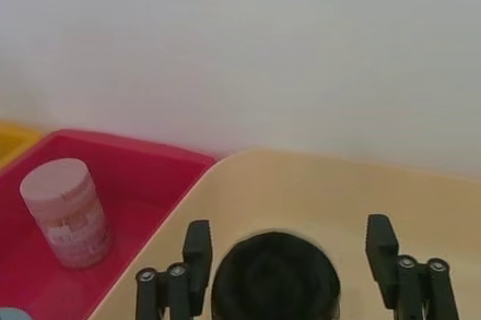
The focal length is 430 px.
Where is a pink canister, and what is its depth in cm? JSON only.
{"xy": [57, 190], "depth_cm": 31.4}
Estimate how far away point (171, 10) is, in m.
0.321
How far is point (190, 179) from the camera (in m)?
0.368
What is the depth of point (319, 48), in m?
0.303
